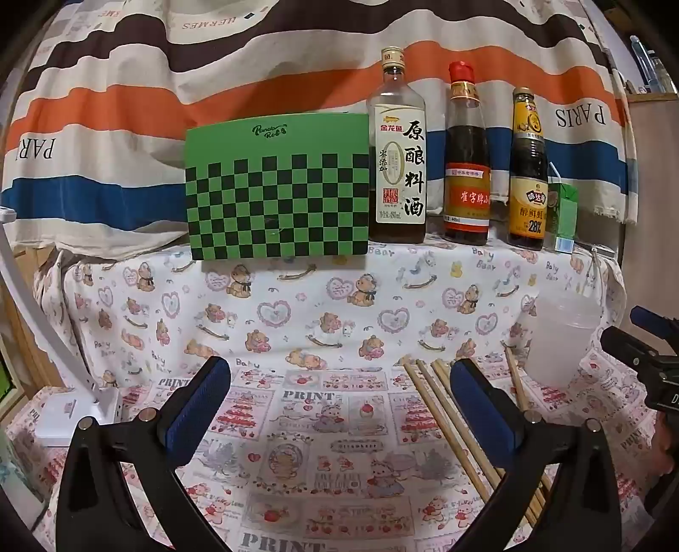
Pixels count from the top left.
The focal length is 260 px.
How far is the chopsticks at pixel x=441, y=404 from where the picture was taken? Roughly is fine.
Answer: 23 centimeters
Estimate depth: the green checkered box at pixel x=278, y=191. Roughly is fine.
Answer: 22 centimeters
Please tell me the depth of the surface at x=518, y=296 as seen from the camera. Roughly is fine.
Answer: 29 centimeters
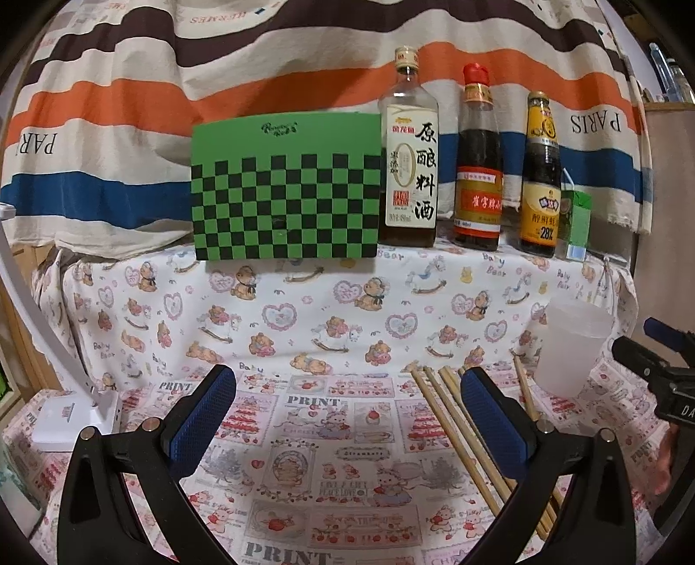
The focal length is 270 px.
How far is the cup at pixel x=569, y=352 from where the picture was taken? Roughly is fine.
Answer: 21 centimeters
Estimate depth: the green checkered box at pixel x=285, y=187. Roughly is fine.
Answer: 21 centimeters
Please tell me the depth of the surface at x=468, y=135 as seen from the camera. Roughly is fine.
Answer: 26 centimeters
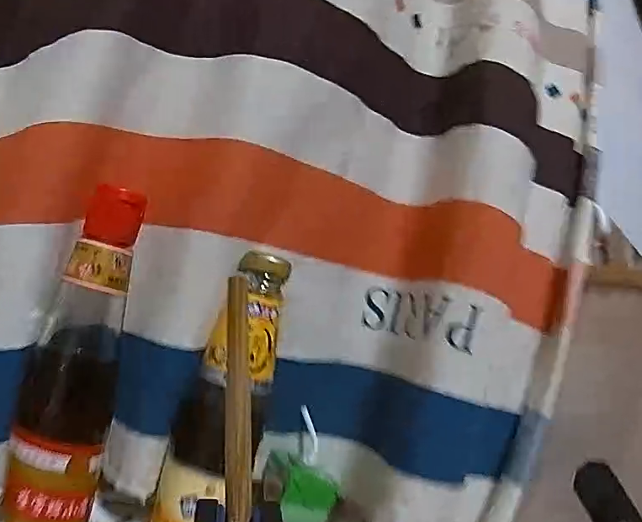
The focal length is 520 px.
How far is the green carton at pixel x=304, y=504 from where the picture was taken? Roughly is fine.
Answer: 34 centimeters
Estimate depth: the surface at x=304, y=119. Roughly is fine.
Answer: 36 centimeters
Please tell me the depth of the surface at x=403, y=115 as seen from the camera. Roughly is fine.
Answer: 44 centimeters
